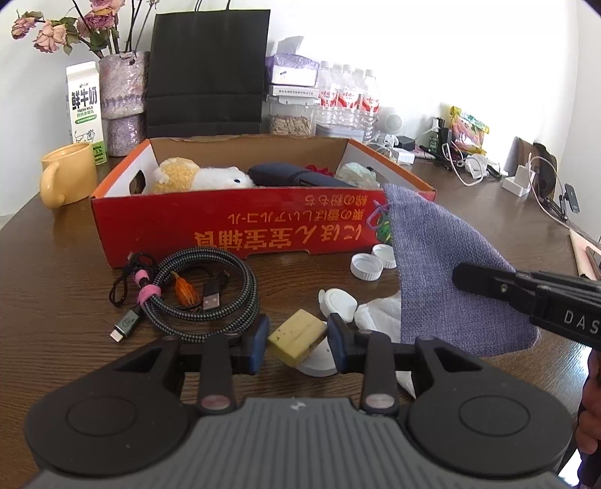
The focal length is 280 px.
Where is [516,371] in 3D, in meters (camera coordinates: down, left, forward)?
(0.099, -0.180, 0.164)

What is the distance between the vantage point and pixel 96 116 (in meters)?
0.421

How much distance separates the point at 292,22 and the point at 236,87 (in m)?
0.256

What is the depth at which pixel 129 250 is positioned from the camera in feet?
0.700

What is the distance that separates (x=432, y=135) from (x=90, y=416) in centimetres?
95.1

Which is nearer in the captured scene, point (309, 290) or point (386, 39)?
point (309, 290)

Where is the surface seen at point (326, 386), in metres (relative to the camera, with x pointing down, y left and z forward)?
(0.083, -0.017, 0.159)

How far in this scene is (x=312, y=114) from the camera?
0.580m

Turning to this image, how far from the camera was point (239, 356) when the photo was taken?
94 millimetres

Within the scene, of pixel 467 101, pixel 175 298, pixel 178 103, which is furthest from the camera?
pixel 467 101

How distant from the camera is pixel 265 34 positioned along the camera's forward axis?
0.449 m

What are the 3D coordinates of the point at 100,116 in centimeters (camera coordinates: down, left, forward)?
(-28.2, 41.5, 43.0)

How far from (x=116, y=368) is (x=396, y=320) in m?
0.185

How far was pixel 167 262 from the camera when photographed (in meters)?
0.212

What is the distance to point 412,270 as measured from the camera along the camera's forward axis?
0.176 metres

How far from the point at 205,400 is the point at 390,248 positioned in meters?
0.255

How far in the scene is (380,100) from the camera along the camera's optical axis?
0.700 metres

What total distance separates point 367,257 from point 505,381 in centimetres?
21.2

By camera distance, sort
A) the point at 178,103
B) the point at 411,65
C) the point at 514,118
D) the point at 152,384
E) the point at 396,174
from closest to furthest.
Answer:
the point at 152,384
the point at 396,174
the point at 178,103
the point at 411,65
the point at 514,118

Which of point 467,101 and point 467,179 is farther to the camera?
point 467,101

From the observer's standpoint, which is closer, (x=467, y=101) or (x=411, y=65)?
(x=411, y=65)

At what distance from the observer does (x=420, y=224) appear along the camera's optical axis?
0.186 m

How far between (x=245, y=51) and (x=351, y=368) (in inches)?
23.59
